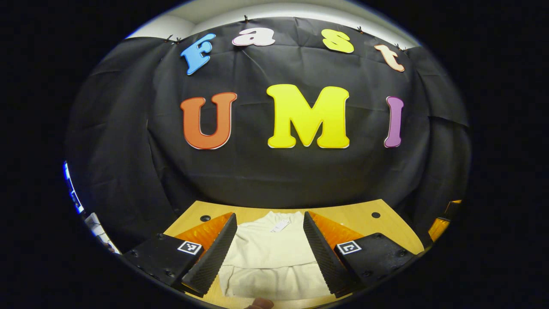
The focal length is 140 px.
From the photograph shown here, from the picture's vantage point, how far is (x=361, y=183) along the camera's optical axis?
56.0 centimetres

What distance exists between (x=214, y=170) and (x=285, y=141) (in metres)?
0.373

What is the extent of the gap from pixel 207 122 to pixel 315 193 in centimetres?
62.8

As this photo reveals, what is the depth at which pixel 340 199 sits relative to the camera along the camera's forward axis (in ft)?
1.965

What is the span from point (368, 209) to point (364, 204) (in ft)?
0.197

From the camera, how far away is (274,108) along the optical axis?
0.504 m

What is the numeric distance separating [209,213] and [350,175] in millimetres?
707

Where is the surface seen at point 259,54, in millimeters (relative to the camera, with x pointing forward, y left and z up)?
(457, 66, 534)

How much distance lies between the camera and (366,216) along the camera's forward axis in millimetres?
505

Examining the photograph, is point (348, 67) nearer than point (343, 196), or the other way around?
point (348, 67)

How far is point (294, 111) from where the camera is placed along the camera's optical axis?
488 mm

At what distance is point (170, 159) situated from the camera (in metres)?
0.633

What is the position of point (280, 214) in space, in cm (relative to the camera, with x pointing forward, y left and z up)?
(59.2, -3.3, -30.4)

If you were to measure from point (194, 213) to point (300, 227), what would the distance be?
520 millimetres

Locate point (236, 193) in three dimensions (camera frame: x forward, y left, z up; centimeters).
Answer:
(64.2, 18.6, -20.6)

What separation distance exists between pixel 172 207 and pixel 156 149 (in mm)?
475

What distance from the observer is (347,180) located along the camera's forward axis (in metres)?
0.557

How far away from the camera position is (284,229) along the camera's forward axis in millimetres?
483

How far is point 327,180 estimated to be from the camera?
22.21 inches
